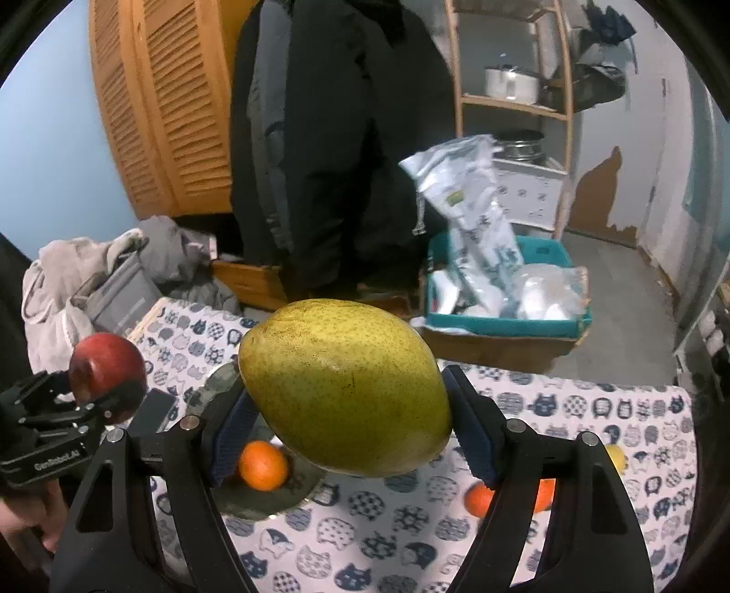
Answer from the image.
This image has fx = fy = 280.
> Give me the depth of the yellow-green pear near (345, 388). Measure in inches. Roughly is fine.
Approximately 3 in
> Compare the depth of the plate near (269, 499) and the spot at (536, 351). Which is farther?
The spot at (536, 351)
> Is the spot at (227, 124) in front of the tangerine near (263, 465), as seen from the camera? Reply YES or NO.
NO
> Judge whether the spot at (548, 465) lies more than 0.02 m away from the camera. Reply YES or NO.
YES
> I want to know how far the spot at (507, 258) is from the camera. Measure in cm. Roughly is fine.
Approximately 52 cm
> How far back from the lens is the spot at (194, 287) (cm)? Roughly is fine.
Approximately 88 cm
